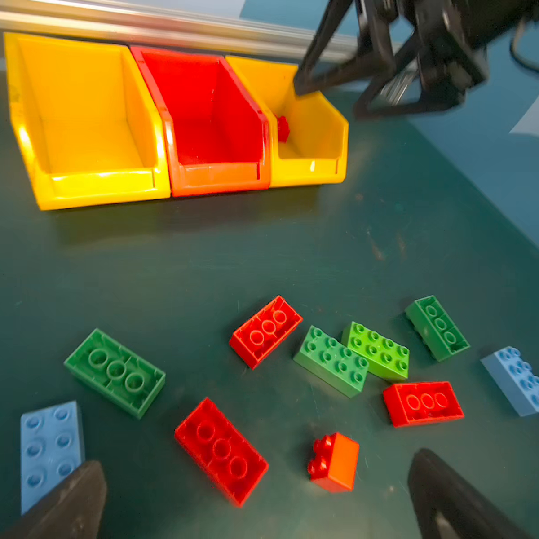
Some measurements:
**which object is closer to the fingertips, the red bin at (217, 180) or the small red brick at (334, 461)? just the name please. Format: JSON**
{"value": "small red brick"}

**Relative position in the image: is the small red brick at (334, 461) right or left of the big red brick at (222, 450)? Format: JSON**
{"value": "right"}

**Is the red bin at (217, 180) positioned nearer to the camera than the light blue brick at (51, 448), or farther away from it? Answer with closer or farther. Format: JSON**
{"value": "farther"}

